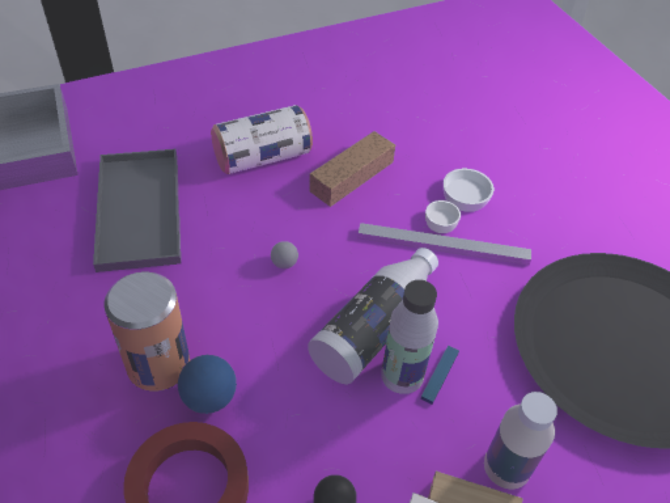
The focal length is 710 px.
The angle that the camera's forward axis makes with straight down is 40°.
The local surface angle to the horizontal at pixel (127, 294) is 0°.
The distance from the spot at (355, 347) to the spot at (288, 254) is 6 inches.
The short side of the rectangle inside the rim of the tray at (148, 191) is 4 inches.
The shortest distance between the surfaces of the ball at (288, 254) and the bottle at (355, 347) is 4 inches.
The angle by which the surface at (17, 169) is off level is 90°.
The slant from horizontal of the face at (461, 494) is 0°.
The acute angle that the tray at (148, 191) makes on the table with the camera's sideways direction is 80°.
